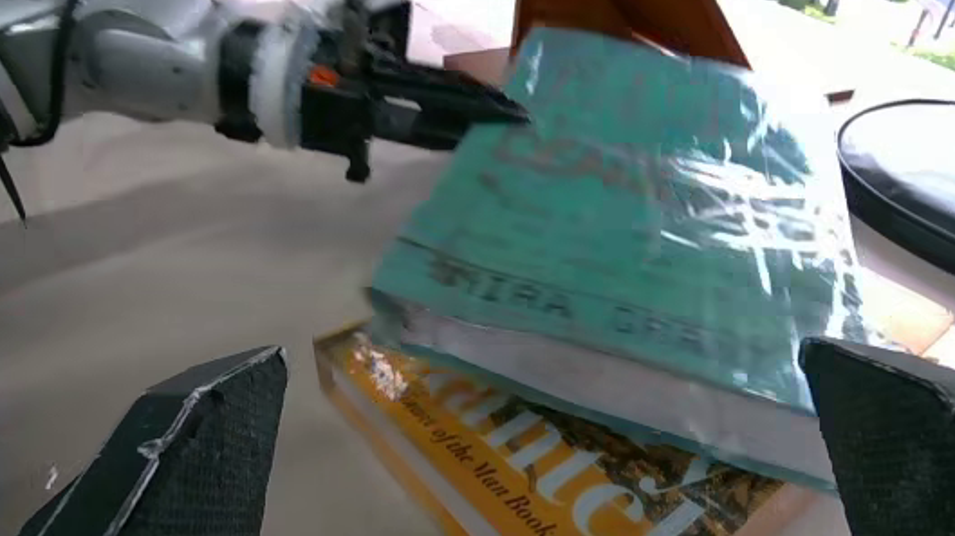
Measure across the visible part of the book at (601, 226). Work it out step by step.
True size ≈ 14.5 cm
Edges: (442, 177), (863, 307)
Size in the image = √((863 - 442)² + (307 - 177)²) = 441 px
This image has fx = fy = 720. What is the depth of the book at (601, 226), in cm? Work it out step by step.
Depth = focal length · true size / size in the image = 720 · 14.5 / 441 = 23.7 cm
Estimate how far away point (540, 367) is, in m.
0.205
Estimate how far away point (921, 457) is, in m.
0.073
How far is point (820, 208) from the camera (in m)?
0.252
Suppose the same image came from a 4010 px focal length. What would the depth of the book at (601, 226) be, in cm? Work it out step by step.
Depth = focal length · true size / size in the image = 4010 · 14.5 / 441 = 131.8 cm
